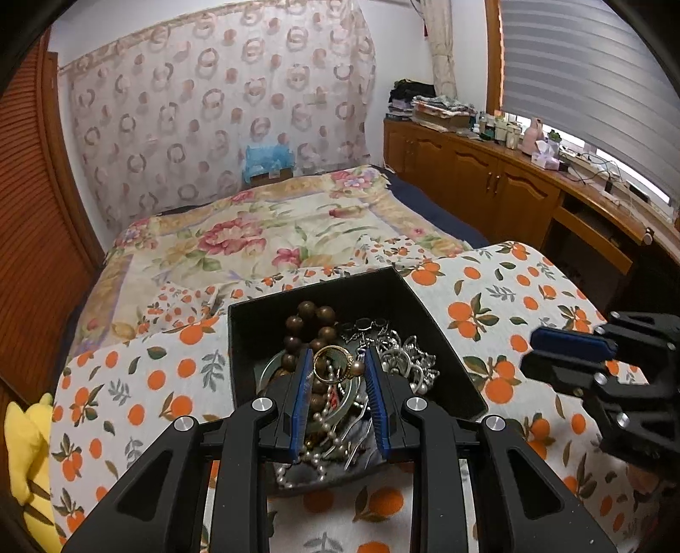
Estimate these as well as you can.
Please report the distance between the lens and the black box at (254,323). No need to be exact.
0.18 m

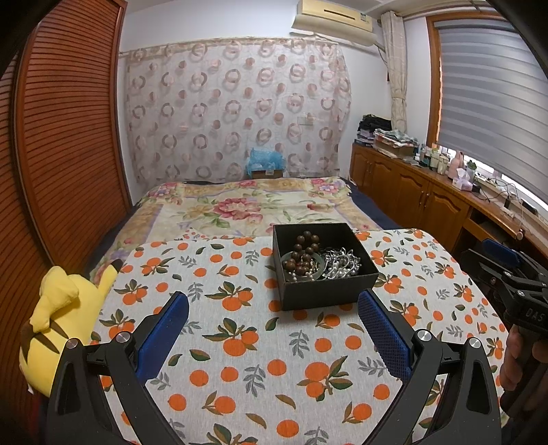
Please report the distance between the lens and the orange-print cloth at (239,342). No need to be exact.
0.22 m

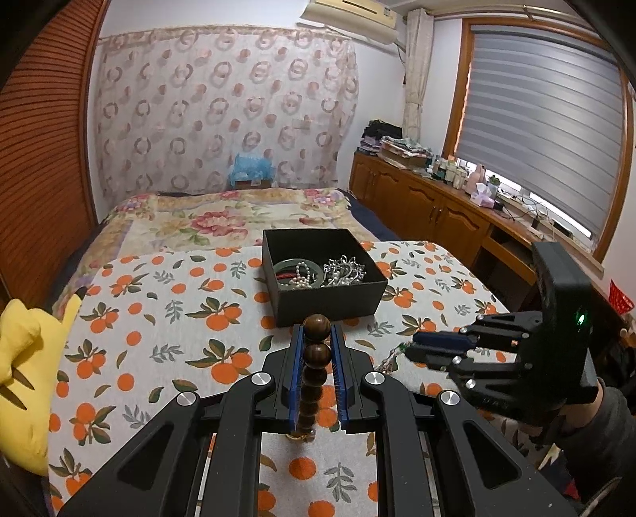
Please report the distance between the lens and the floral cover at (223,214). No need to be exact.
1.14 m

